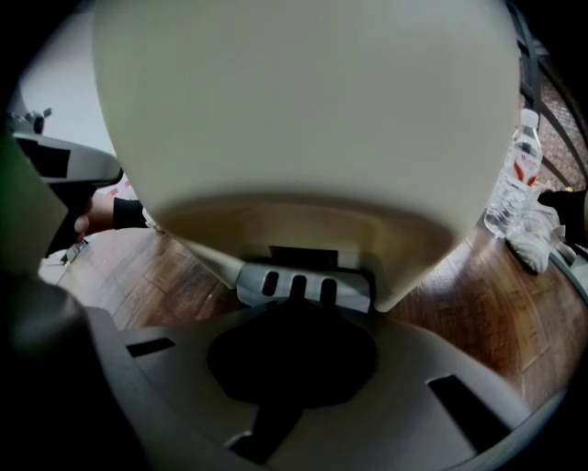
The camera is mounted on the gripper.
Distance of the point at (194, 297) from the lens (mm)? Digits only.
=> 128
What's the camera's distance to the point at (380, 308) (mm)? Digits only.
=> 108
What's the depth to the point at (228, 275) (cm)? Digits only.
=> 12.8
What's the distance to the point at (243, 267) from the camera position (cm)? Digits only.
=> 12.7
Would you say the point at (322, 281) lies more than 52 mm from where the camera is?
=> Yes
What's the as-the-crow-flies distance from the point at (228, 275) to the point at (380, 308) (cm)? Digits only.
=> 15.0
